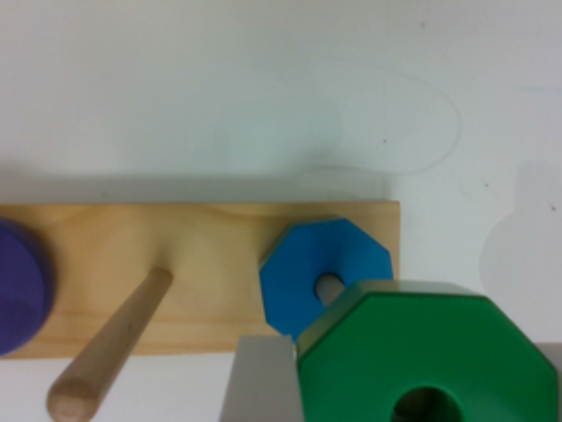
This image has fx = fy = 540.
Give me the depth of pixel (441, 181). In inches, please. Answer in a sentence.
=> From the lens, pixel (441, 181) is about 12.8 inches away.
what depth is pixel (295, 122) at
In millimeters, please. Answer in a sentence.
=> Pixel (295, 122) is at a depth of 317 millimeters.
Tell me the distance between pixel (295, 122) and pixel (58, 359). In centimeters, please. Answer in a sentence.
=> Taking depth into account, pixel (295, 122) and pixel (58, 359) are 19.6 centimeters apart.
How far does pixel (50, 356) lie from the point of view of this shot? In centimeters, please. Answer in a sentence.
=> The estimated depth of pixel (50, 356) from the camera is 30.4 centimeters.
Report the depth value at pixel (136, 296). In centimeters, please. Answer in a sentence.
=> The distance from the camera to pixel (136, 296) is 24.2 centimeters.
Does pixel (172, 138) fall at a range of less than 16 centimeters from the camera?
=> no
